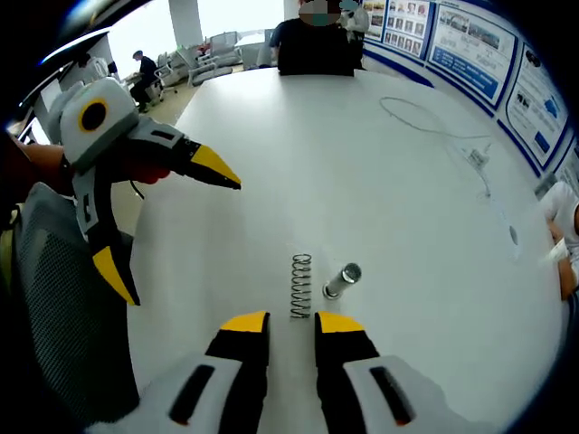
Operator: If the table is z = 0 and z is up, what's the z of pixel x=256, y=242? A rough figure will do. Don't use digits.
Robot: Zero centimetres
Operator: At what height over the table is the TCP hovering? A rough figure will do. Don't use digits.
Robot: Two centimetres
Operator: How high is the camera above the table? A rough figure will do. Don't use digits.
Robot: Sixteen centimetres
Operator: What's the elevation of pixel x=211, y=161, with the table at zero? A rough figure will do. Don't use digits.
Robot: Seven centimetres
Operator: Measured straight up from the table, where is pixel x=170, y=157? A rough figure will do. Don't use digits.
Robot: Eight centimetres
